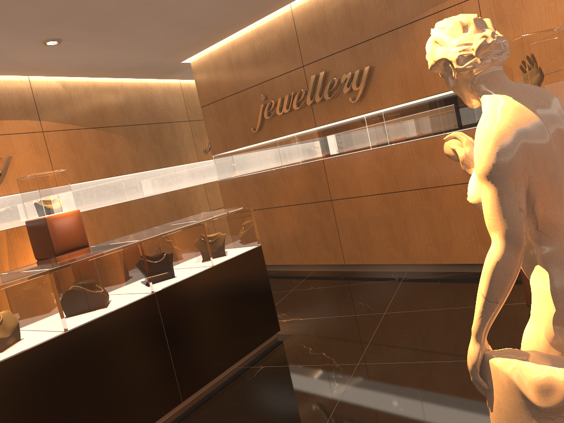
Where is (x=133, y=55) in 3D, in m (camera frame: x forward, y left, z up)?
(6.44, 1.97, 2.05)

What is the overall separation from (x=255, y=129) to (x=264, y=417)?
4.40 metres

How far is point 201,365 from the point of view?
3576 mm

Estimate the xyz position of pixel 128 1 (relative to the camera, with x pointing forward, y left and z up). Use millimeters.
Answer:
(4606, 1447, 1982)

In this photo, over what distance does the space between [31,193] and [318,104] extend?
3511mm

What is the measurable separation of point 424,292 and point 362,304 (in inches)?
24.0

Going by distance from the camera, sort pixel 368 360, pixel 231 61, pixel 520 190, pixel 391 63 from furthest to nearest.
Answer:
pixel 231 61 → pixel 391 63 → pixel 368 360 → pixel 520 190

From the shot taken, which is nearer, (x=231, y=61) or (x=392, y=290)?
(x=392, y=290)

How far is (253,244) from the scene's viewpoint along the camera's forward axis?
13.9 ft

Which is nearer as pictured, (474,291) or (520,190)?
(520,190)

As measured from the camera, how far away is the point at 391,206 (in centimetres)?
549

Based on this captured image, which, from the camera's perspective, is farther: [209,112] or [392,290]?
[209,112]

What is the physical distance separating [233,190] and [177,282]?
3.93m

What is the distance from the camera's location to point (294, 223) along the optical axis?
660cm

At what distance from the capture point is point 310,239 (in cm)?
646

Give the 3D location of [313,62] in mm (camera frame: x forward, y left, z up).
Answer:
(5795, -376, 1768)

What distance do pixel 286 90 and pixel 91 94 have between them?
119 inches

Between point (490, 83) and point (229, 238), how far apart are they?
2.93 metres

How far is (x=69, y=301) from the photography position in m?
2.82

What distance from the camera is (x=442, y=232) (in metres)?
5.13

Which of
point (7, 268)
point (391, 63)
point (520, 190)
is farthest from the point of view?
point (7, 268)

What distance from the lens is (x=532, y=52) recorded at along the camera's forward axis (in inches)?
126

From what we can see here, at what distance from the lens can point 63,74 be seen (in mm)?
6609
